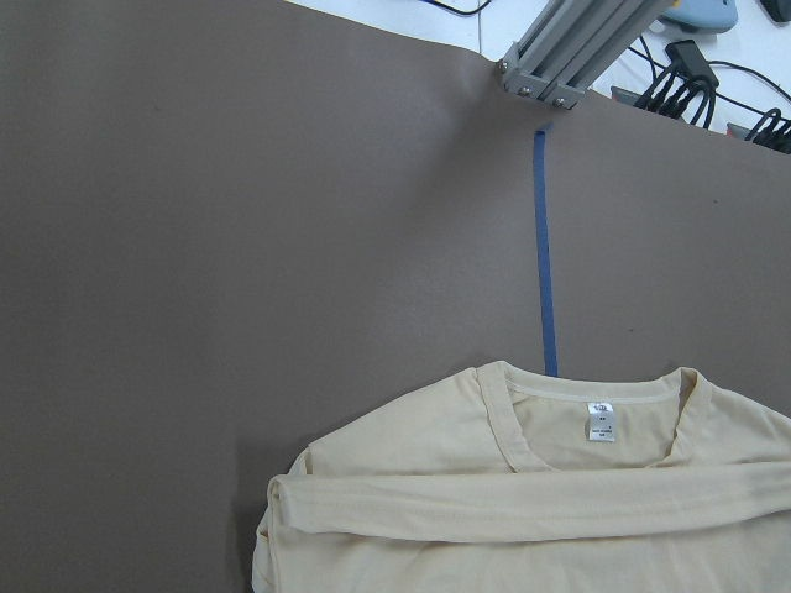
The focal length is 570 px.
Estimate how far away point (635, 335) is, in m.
0.433
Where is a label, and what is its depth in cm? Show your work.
Position in the image: (600, 410)
Edge pixels: (601, 402), (601, 440)
Span in the image = 440 - 402 = 38 px
Real span ≈ 2.6 cm
Distance = focal length × real span / span in the image = 570 × 2.6 / 38 = 39.0 cm
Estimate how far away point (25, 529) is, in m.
0.268
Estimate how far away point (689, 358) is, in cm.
44.4
